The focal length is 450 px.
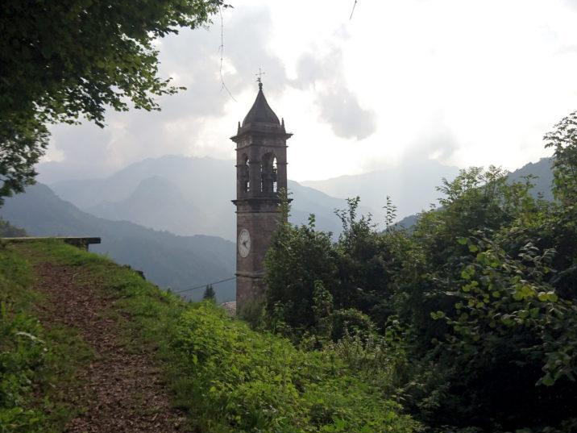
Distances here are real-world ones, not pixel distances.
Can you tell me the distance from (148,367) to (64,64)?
4.54 metres

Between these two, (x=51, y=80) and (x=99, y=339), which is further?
(x=99, y=339)

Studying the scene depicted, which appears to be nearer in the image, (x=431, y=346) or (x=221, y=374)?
(x=221, y=374)

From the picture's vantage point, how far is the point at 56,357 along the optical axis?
6732 millimetres

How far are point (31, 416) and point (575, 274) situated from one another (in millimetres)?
7457

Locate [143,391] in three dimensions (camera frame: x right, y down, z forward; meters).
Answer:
(-1.94, 2.35, 6.15)

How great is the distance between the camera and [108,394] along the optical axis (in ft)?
19.6

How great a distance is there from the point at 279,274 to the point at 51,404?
10172mm

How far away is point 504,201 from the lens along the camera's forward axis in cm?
1092

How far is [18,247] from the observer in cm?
1709

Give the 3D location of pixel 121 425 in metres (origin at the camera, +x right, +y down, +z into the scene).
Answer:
(-1.93, 2.41, 5.31)

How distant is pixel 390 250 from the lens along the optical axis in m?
14.2

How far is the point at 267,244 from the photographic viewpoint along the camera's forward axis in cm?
2870

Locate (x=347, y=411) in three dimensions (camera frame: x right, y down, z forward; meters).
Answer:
(0.72, 2.36, 5.52)

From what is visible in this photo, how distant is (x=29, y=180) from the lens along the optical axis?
12252 mm

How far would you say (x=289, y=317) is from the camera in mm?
13804

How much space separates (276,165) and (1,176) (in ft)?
63.6

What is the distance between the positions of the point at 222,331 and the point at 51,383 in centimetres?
318

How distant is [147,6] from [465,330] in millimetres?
5938

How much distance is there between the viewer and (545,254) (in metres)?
5.83

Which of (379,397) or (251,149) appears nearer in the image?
(379,397)

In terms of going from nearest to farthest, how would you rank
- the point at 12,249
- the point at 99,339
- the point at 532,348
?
1. the point at 532,348
2. the point at 99,339
3. the point at 12,249

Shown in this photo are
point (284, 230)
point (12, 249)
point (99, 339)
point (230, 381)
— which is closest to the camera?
point (230, 381)
